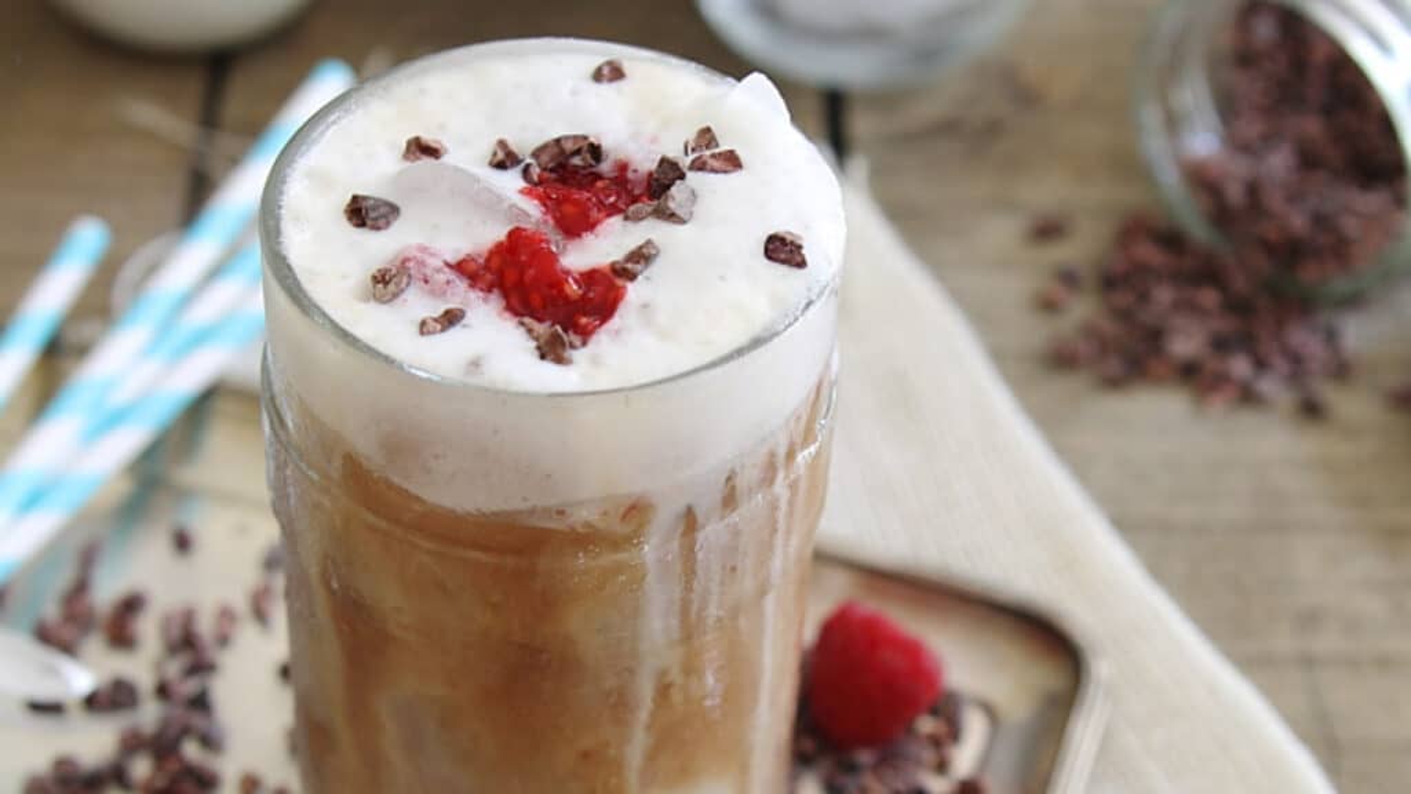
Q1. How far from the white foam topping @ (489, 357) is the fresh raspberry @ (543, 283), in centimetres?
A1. 1.4

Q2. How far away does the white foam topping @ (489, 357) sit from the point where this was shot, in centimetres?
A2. 40.6

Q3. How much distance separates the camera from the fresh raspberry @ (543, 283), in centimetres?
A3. 41.2

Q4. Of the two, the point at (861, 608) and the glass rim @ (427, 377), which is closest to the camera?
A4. glass rim @ (427, 377)

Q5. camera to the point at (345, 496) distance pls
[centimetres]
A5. 42.9

